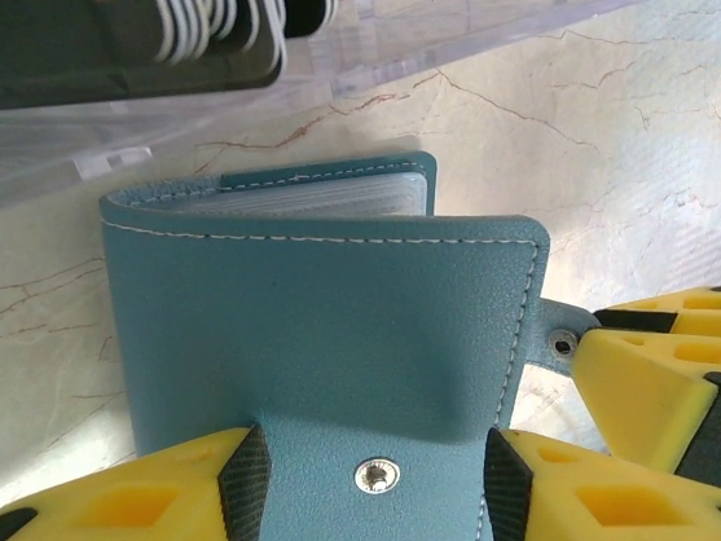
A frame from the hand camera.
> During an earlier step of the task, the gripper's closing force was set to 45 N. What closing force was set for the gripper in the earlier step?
The gripper's closing force was set to 45 N.
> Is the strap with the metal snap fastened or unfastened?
Unfastened.
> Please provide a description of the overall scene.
A stitched teal holder with a metal snap and clear plastic sleeves rests on a pale, marble-patterned surface. Yellow and black gripper fingers are visible along the lower and right edges. A clear plastic container and a dark object with white, curved, wire-like loops are at the top.
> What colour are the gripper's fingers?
The gripper's fingers are yellow with black parts.
> Depth estimate for the table @ <638, 119>, please. Report lengths in mm. Leave out the unit.
218
